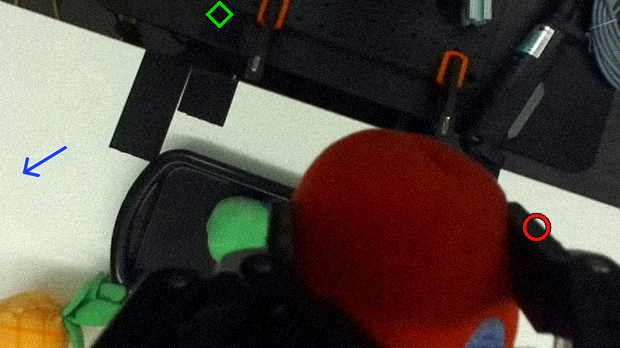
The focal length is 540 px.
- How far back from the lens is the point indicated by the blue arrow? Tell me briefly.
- It's 529 millimetres away.
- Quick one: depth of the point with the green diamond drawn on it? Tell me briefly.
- It's roughly 592 millimetres from the lens.
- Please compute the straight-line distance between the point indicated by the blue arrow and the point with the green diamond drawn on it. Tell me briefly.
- 263 millimetres
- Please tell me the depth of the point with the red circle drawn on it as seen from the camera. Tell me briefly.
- Somewhere near 145 millimetres.
